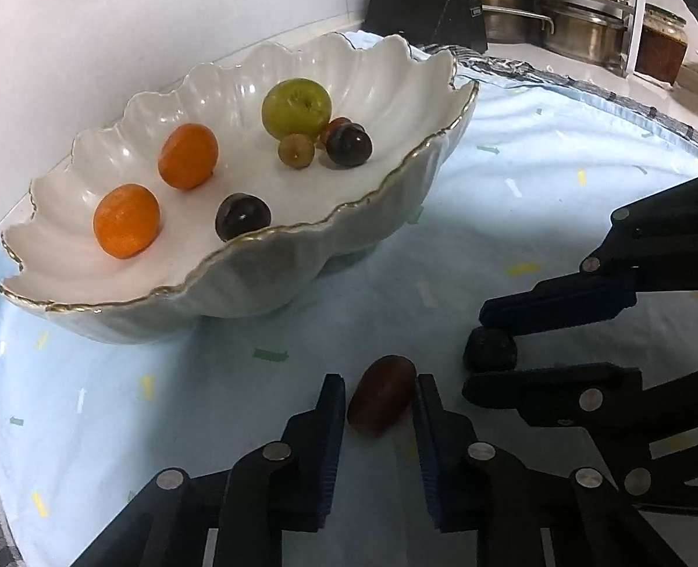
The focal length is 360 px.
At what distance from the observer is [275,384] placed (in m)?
0.134

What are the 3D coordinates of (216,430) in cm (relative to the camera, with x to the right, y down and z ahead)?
(-5.2, 5.6, 12.3)

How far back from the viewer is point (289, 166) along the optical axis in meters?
0.216

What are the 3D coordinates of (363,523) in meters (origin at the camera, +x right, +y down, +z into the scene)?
(0.003, 0.077, 0.097)

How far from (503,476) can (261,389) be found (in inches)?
3.80

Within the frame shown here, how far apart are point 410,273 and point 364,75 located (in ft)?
0.550

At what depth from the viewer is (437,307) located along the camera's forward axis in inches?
5.76

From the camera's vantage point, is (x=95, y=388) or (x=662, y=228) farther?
(x=95, y=388)

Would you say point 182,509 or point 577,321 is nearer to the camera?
point 182,509

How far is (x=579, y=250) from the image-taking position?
15.5 cm

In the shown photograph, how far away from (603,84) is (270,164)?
1.493ft

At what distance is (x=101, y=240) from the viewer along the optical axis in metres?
0.172

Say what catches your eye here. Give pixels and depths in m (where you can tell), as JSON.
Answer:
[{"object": "jar", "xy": [661, 43]}, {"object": "reddish-brown oval fruit", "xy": [382, 403], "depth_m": 0.114}, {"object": "white scalloped bowl", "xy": [323, 226], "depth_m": 0.098}, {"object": "green fruit", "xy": [296, 106], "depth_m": 0.210}, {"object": "light blue cloth", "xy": [528, 188], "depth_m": 0.189}]

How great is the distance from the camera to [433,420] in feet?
0.297

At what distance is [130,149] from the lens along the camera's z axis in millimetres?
235

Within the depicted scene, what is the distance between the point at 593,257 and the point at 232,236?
0.509ft

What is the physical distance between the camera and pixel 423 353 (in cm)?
13.4

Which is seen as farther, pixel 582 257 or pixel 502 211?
pixel 502 211
